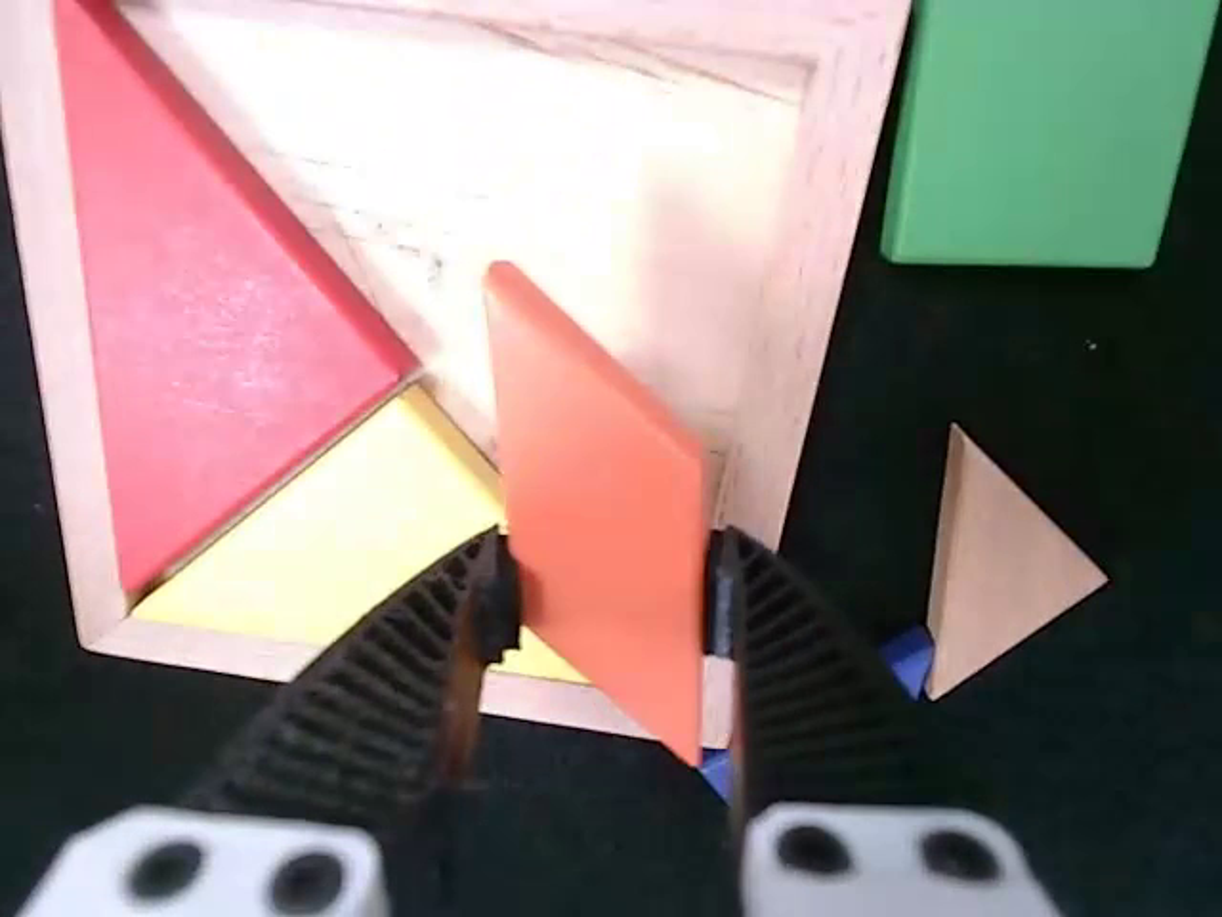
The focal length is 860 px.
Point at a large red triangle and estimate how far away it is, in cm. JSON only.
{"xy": [239, 352], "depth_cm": 13.5}
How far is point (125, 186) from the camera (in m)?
0.126
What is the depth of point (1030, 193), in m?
0.118
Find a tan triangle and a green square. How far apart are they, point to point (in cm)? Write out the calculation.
Tan triangle: pixel (1012, 572), depth ≈ 14.3 cm
Green square: pixel (1045, 115), depth ≈ 11.3 cm
Difference across the image ≈ 6.4 cm
Depth difference = 14.3 − 11.3 = 3.0 cm
Distance = √(difference across the image² + depth difference²) = √(6.4² + 3.0²) = 7.1 cm
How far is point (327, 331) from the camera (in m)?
0.131
